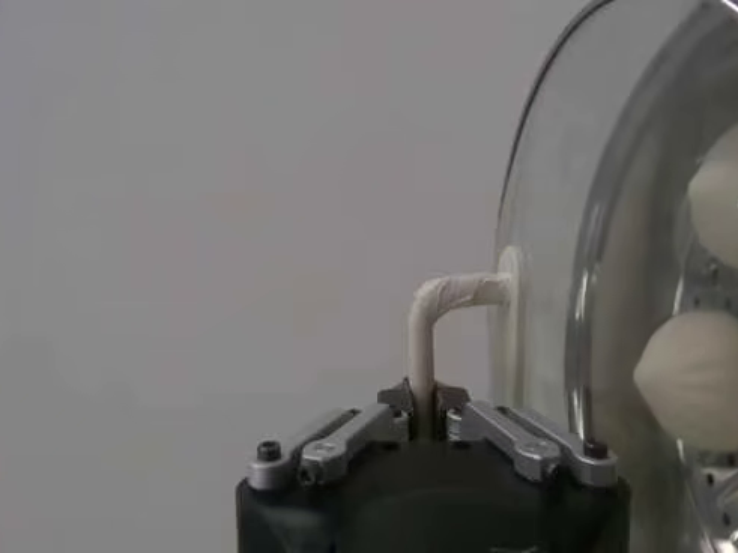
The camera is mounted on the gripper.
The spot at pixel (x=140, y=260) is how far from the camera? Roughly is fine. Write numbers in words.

Fifty-seven centimetres

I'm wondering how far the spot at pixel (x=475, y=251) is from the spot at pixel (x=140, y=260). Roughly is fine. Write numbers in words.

Thirty-eight centimetres

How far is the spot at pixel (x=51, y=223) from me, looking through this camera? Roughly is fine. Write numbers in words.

Fifty-eight centimetres

